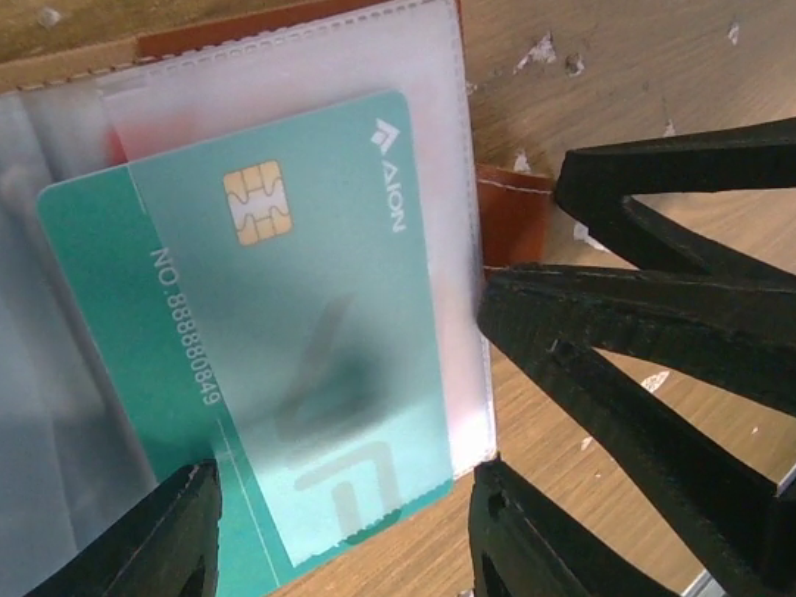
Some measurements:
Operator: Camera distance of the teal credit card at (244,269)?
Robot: It's about 8.6 centimetres away.
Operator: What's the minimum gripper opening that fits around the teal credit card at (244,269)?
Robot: Close to 5.4 centimetres.
